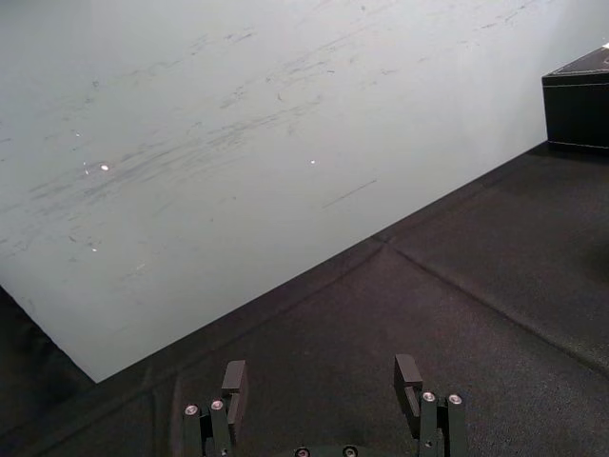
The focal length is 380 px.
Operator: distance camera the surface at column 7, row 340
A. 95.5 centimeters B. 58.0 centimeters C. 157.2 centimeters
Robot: B. 58.0 centimeters
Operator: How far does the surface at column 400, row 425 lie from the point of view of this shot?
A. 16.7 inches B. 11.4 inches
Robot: B. 11.4 inches
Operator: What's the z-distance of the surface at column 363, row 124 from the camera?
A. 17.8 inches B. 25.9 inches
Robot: B. 25.9 inches
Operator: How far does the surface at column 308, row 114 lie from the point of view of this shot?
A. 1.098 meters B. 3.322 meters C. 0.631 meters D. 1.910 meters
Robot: C. 0.631 meters
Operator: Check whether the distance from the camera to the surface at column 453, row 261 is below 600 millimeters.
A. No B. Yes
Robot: B. Yes
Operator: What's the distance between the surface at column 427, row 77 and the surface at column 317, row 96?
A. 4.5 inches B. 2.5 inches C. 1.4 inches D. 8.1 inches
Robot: D. 8.1 inches
